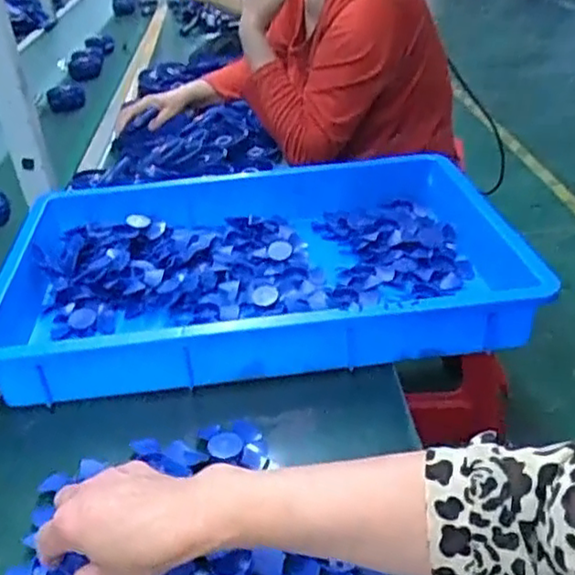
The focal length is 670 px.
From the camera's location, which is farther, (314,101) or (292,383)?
(314,101)

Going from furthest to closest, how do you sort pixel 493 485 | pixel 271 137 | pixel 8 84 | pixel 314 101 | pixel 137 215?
1. pixel 271 137
2. pixel 314 101
3. pixel 137 215
4. pixel 8 84
5. pixel 493 485

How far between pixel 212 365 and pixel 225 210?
1.042 ft

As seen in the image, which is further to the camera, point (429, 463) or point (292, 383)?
point (292, 383)

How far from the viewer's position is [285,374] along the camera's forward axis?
2.146 ft

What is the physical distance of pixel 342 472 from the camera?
1.369ft

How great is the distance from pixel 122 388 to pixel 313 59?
599 mm

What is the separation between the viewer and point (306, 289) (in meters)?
0.77

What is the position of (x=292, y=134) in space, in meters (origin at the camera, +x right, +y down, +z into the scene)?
(0.009, -0.249, 1.082)

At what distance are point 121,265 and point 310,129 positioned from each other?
1.407 feet

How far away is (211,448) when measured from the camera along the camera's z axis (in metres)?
0.58

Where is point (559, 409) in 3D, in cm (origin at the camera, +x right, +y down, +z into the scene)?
(62.4, 28.1, 156.0)

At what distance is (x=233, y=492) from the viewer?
0.40 meters

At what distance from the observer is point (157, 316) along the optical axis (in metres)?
0.76

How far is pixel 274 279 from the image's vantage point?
789mm

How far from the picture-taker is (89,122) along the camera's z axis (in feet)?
4.91

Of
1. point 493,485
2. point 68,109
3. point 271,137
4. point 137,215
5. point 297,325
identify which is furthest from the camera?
point 68,109

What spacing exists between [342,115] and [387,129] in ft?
0.25

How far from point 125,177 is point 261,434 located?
550 mm

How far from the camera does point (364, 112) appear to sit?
1.02 metres

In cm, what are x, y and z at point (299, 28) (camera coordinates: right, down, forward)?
(2.1, -46.7, 119.7)

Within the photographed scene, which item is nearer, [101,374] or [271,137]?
[101,374]

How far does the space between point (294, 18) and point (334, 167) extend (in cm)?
40.7
